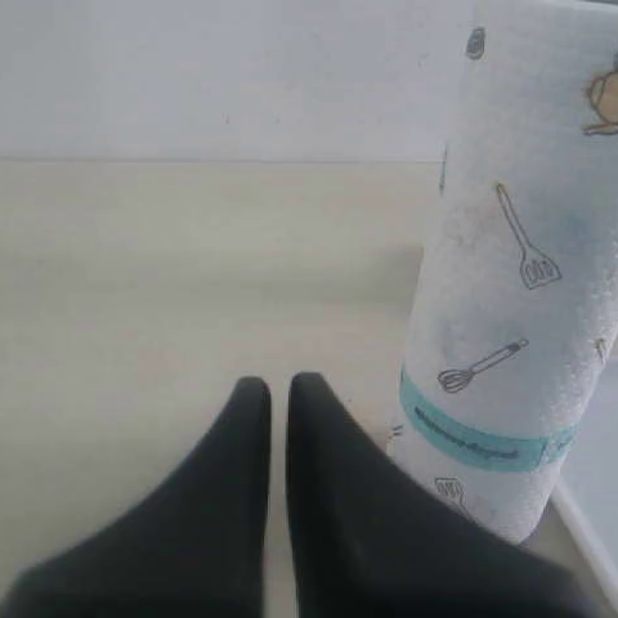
### how far forward along the tool axis is the towel roll at (533,271) relative to the finger tips
102 mm

### Operator question: is the towel roll at (533,271) to the gripper's left in this view?
No

